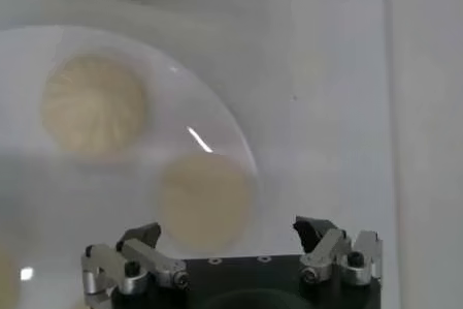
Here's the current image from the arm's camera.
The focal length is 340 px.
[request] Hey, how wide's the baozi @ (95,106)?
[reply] 8.4 centimetres.
